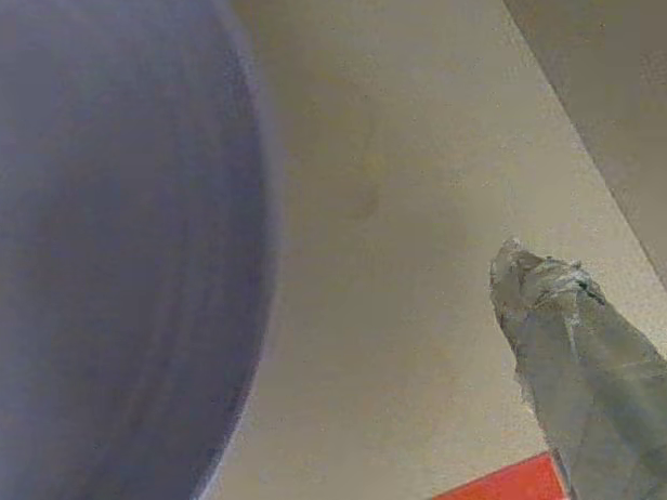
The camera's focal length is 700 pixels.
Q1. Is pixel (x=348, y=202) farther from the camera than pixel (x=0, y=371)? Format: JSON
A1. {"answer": true}

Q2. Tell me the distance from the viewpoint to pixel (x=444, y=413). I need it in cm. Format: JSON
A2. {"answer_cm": 15.2}

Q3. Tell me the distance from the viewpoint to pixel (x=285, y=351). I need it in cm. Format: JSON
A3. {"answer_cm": 15.2}

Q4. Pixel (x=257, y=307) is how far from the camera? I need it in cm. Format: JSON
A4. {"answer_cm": 14.1}

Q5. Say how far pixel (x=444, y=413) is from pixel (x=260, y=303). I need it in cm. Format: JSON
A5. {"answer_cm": 4.6}

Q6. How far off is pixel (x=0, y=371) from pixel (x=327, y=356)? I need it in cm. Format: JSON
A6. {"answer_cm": 7.0}

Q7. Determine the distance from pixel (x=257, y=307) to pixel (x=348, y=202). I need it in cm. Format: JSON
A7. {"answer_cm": 3.9}

